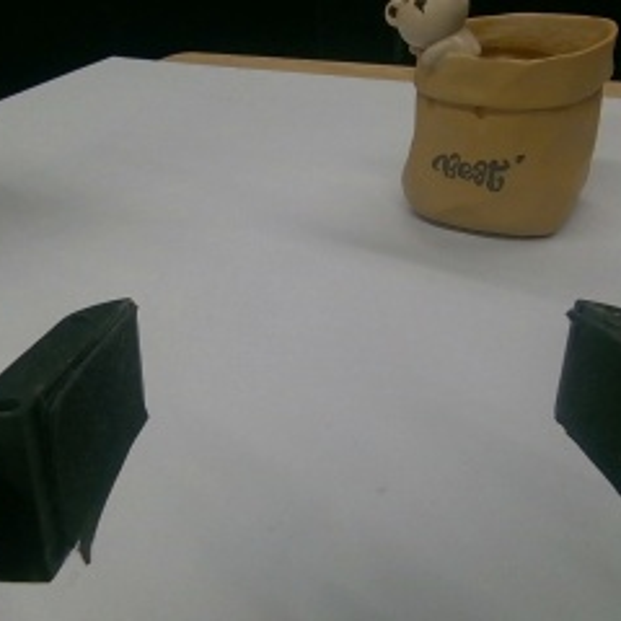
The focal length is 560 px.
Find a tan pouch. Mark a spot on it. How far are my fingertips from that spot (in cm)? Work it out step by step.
Where the fingertips would meet: pixel (346, 342), depth ≈ 11.2 cm
Tan pouch: pixel (505, 122), depth ≈ 21.6 cm
Ahead = object depth - fingertip depth = 21.6 - 11.2 = 10.4 cm
Right of the fingertips ≈ 7.0 cm
Down from the fingertips ≈ -7.9 cm
Total distance = √(ahead² + right² + down²) = √(10.4² + 7.0² + (-7.9)²) = 14.8 cm
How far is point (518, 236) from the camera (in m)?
0.249
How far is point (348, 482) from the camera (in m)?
0.165
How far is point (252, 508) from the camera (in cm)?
16.3
